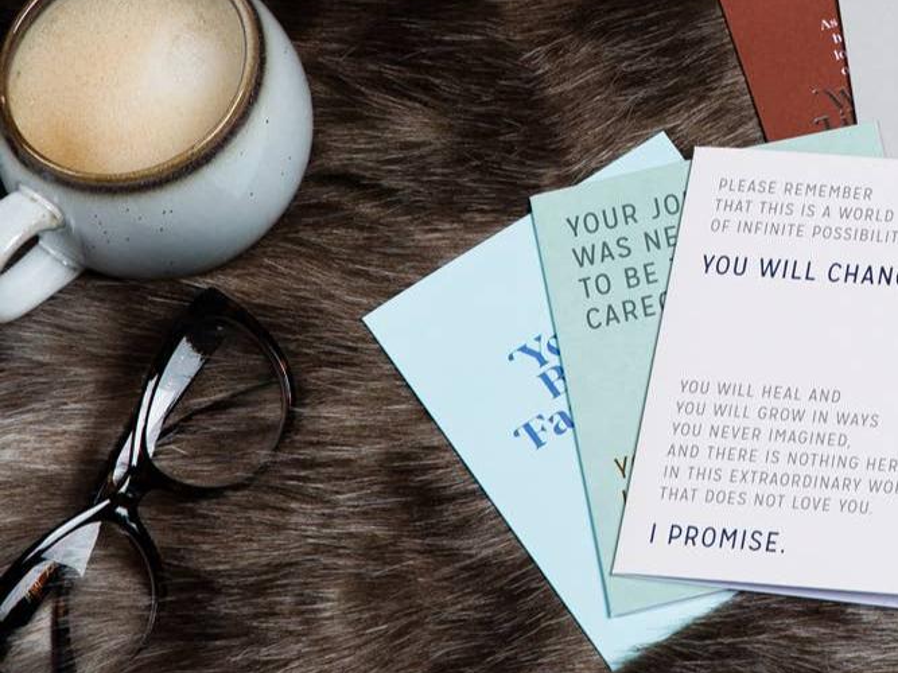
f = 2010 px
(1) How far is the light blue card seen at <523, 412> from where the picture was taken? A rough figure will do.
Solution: 706 mm
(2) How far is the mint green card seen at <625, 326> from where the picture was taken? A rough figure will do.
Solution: 710 mm
